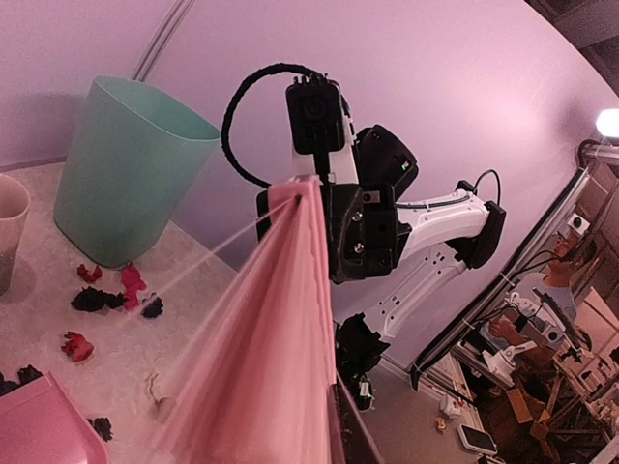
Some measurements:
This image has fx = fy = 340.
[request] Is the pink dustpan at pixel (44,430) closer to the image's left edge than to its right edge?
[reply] Yes
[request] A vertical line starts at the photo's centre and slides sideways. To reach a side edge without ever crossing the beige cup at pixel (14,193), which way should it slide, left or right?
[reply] Right
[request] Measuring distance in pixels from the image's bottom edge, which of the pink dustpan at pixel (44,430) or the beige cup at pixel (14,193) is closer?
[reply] The pink dustpan
